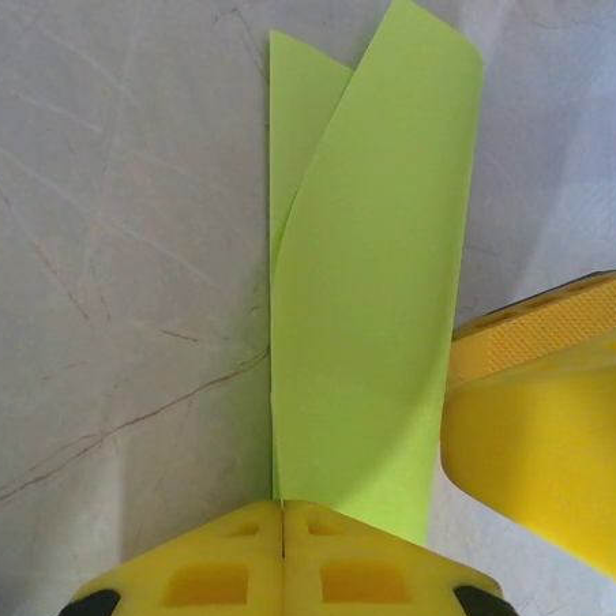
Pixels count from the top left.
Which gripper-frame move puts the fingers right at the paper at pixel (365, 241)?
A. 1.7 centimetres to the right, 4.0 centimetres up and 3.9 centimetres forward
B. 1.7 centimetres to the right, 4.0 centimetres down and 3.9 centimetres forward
A
